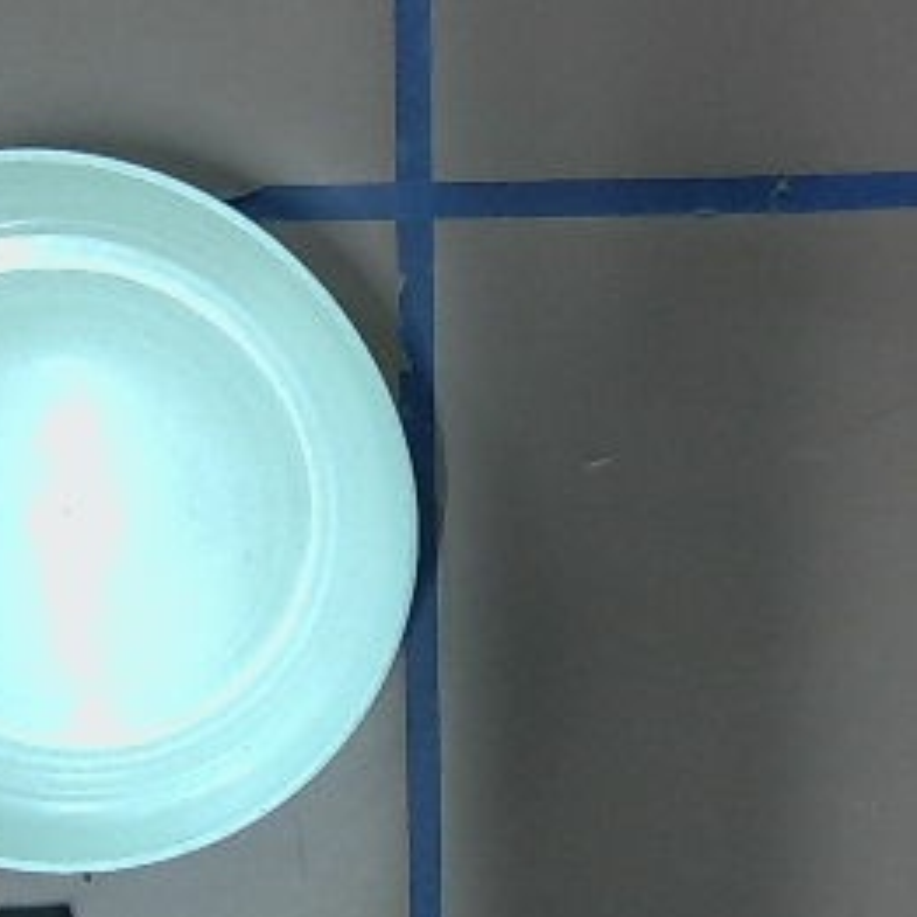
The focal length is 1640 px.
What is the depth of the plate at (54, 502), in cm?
45.0
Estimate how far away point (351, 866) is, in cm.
48.9
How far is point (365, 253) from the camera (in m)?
0.447
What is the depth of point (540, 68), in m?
0.437
